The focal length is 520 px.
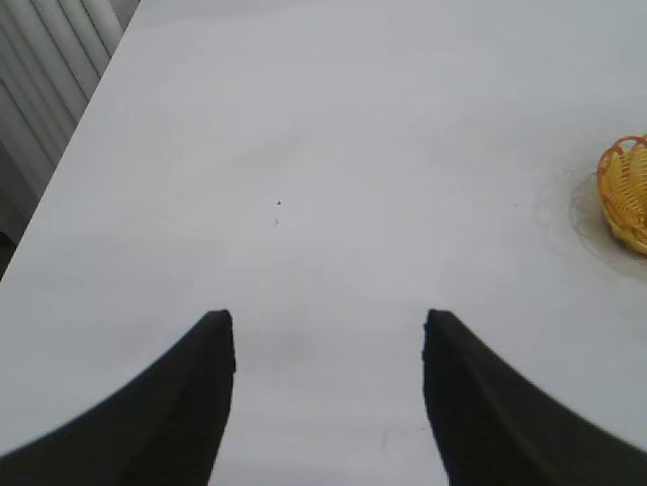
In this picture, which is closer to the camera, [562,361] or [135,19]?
[562,361]

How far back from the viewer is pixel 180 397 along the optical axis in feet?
0.278

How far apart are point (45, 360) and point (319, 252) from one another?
0.674ft

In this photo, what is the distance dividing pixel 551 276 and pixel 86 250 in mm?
359

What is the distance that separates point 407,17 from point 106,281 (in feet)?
1.417

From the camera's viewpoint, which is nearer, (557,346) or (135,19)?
(557,346)

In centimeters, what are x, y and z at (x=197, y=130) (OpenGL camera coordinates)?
(-12.4, 9.3, -49.0)

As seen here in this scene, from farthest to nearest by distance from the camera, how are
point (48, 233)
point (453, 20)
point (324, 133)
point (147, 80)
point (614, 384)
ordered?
point (453, 20) → point (147, 80) → point (324, 133) → point (48, 233) → point (614, 384)

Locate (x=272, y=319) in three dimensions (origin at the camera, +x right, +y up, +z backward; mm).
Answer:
(-41, -65, -377)

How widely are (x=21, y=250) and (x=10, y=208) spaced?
629 mm

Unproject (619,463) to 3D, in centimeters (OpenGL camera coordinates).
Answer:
(3.6, -2.9, -6.5)

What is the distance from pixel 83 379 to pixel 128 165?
0.635 ft

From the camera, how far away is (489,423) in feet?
0.264

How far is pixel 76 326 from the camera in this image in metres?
0.373

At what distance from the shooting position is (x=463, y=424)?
95 mm

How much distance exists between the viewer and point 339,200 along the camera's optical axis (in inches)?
17.34

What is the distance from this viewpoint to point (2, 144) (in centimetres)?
81.3

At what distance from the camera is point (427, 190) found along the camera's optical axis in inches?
17.63

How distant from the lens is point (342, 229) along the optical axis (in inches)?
16.67

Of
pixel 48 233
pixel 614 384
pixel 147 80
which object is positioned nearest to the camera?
pixel 614 384

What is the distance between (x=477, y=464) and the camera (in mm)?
87

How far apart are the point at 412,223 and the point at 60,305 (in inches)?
10.81

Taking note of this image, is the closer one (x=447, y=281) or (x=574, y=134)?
(x=447, y=281)
